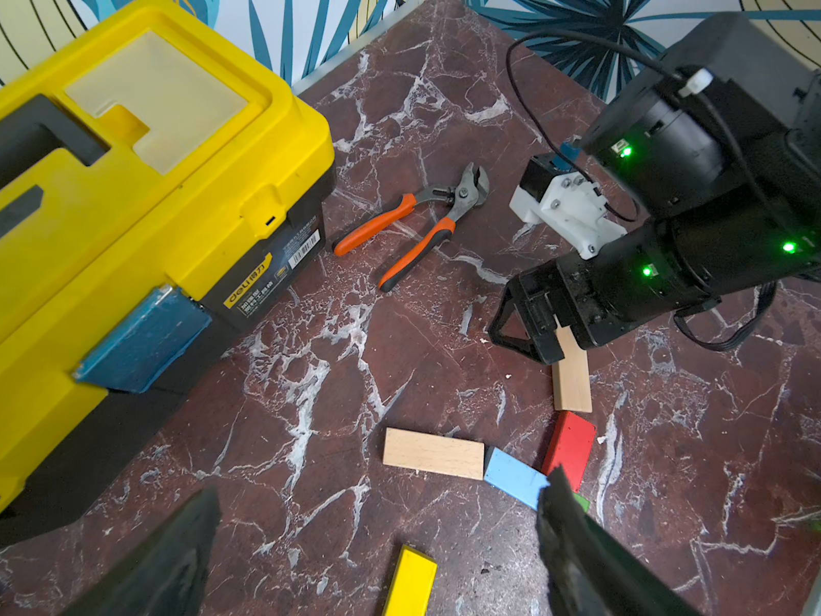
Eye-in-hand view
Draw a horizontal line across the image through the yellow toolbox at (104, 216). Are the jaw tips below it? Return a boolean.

true

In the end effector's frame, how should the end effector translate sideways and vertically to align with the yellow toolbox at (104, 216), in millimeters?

left 147 millimeters, up 44 millimeters

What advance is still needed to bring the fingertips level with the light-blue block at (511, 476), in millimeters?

147 millimeters

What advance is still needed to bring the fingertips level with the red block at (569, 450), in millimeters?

163 millimeters

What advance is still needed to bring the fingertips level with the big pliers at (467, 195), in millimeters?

347 millimeters

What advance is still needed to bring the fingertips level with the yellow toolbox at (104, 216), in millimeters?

125 millimeters

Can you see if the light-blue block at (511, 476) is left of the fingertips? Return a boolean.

false

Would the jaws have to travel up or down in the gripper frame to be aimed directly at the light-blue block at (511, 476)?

down

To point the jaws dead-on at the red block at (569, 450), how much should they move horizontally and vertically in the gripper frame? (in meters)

right 0.177 meters, down 0.164 meters

